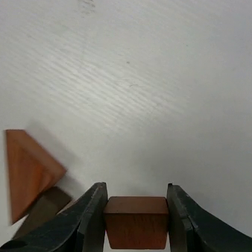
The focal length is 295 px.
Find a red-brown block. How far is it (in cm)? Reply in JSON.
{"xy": [136, 224], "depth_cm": 12.9}
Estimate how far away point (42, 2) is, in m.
0.219
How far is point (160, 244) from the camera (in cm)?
14.1
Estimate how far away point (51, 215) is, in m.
0.194
